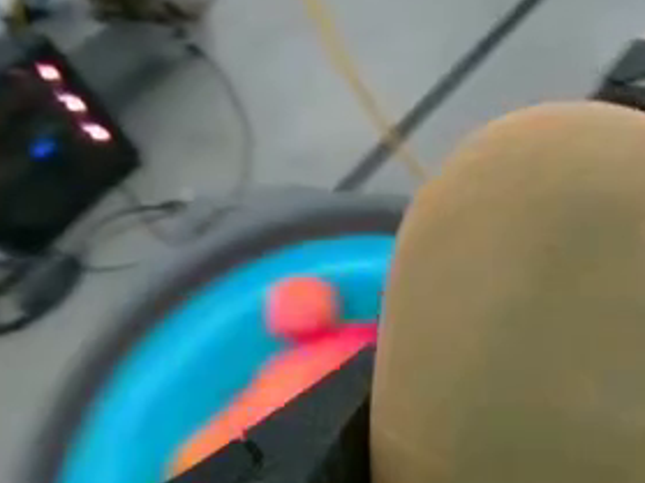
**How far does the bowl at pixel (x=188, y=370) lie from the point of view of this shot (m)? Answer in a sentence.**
The bowl at pixel (x=188, y=370) is at a depth of 0.34m.

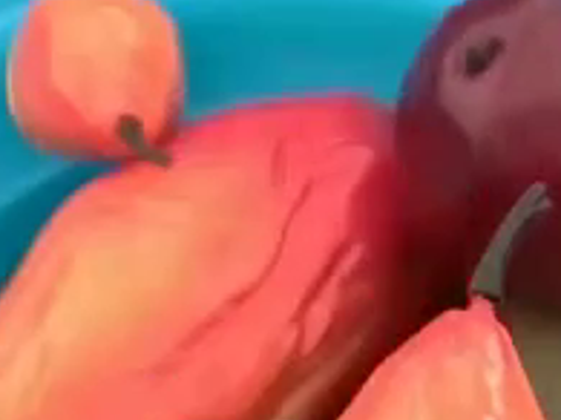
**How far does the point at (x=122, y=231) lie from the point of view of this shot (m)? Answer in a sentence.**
The point at (x=122, y=231) is at a depth of 0.14m.

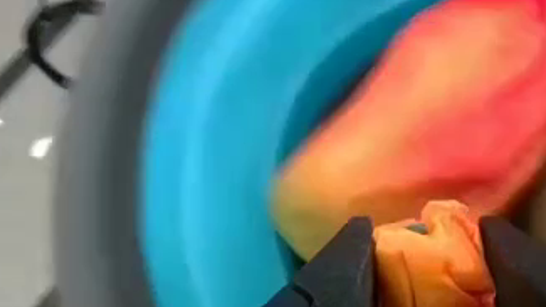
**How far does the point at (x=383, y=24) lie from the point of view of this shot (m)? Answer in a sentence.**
The point at (x=383, y=24) is at a depth of 0.17m.

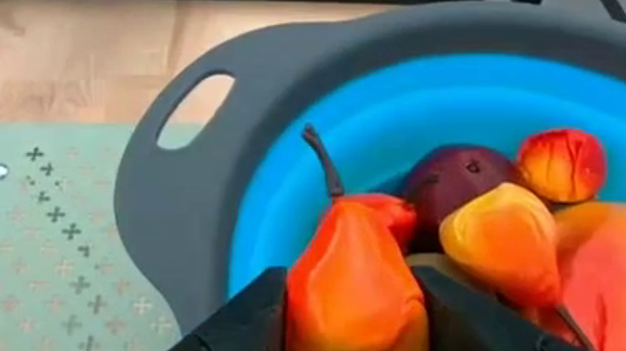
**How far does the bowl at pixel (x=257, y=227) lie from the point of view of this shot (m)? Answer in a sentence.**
The bowl at pixel (x=257, y=227) is at a depth of 0.15m.

